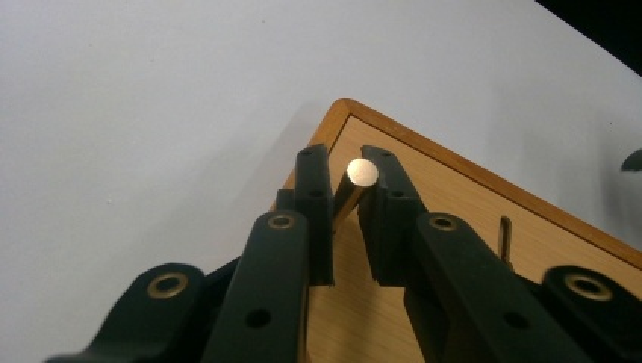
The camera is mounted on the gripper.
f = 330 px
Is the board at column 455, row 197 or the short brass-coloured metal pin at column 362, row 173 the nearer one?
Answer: The short brass-coloured metal pin is closer.
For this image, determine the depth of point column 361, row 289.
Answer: Point column 361, row 289 sits about 97 mm away.
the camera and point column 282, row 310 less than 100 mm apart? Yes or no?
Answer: yes
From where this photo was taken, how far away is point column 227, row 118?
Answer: Close to 144 mm.
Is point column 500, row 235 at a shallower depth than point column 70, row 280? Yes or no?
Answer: no
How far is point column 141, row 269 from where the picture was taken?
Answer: It's about 107 mm away.
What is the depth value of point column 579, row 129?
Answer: 247 mm or so.
